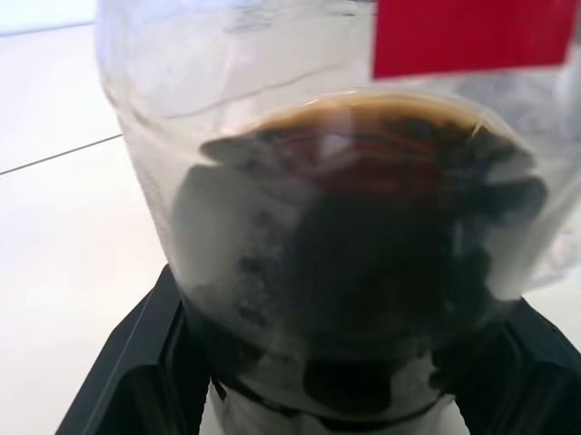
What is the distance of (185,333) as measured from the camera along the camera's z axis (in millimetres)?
75
